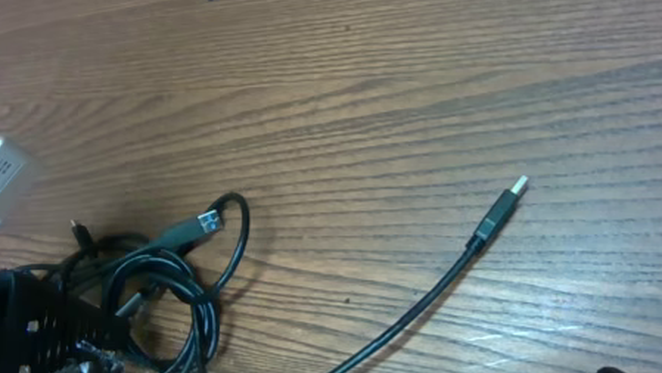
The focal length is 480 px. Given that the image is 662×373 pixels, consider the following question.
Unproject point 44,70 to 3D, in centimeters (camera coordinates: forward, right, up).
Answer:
(46.5, -26.6, 10.8)

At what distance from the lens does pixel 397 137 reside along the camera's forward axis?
0.956 ft

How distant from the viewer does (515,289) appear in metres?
0.236

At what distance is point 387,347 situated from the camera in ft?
0.829

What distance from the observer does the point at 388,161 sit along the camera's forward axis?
288 mm

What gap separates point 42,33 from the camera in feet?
1.595

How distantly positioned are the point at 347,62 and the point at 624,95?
0.167 metres

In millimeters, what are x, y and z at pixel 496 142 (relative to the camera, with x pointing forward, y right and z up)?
(265, 93, 25)

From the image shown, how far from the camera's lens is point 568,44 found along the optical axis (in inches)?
10.48

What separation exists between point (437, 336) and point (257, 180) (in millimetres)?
155

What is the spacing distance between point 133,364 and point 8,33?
390 mm

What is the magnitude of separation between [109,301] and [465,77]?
0.872 ft

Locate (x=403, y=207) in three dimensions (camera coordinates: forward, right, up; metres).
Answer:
(0.275, 0.042, -0.012)

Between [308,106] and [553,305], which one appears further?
[308,106]

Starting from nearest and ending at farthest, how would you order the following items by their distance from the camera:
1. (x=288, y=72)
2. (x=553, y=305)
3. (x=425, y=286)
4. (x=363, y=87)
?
(x=553, y=305) → (x=425, y=286) → (x=363, y=87) → (x=288, y=72)

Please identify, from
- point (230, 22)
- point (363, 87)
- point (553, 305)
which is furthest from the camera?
point (230, 22)

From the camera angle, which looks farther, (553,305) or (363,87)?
(363,87)

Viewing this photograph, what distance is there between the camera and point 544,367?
219 mm

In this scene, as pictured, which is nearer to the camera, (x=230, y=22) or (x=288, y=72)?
(x=288, y=72)

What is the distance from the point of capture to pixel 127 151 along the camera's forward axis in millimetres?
383

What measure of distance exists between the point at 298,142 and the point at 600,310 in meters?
0.202

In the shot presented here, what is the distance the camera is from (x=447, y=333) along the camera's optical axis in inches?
9.54

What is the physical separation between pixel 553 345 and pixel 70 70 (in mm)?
449
